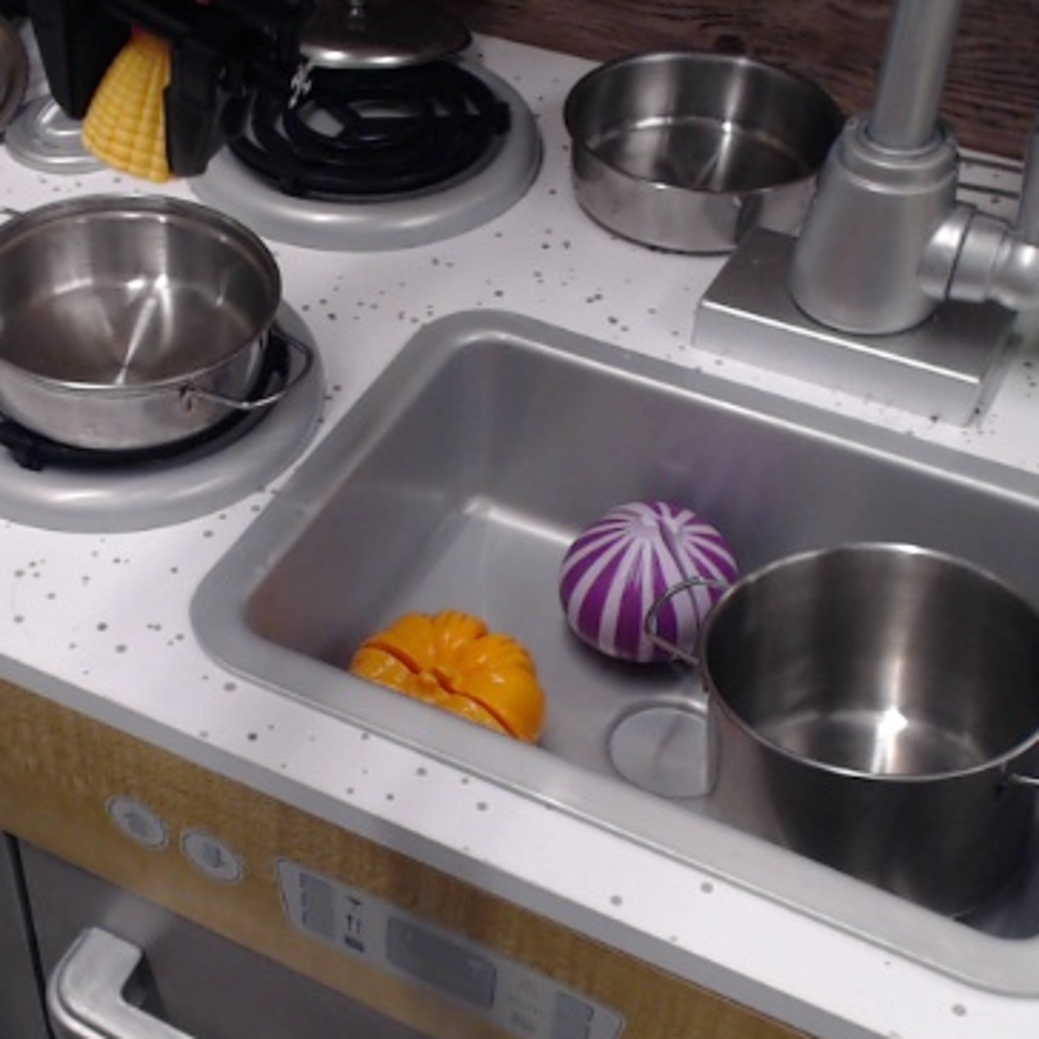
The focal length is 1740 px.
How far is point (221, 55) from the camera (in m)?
0.46
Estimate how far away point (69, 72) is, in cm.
50.5
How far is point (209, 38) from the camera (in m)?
0.47
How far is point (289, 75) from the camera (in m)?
0.47
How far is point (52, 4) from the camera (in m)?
0.48
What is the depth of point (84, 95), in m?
0.52
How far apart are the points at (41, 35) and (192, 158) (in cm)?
5.5
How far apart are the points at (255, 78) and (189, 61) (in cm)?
1.8
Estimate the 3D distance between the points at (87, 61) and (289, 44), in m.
0.08
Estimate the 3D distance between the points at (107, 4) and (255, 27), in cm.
4.6
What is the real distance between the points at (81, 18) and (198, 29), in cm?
4.3
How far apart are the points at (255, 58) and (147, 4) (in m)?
0.04
